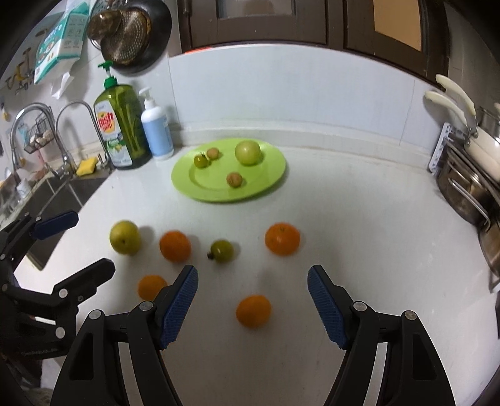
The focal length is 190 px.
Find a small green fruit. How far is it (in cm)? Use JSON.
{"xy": [221, 250], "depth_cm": 21.7}
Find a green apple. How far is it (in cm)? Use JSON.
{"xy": [247, 152], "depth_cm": 34.3}
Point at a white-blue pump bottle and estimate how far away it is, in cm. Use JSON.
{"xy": [156, 128], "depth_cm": 36.1}
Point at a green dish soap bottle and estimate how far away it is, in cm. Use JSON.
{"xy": [120, 122], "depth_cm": 31.7}
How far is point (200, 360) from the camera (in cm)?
14.7
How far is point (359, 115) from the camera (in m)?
0.355
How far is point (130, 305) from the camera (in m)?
0.185
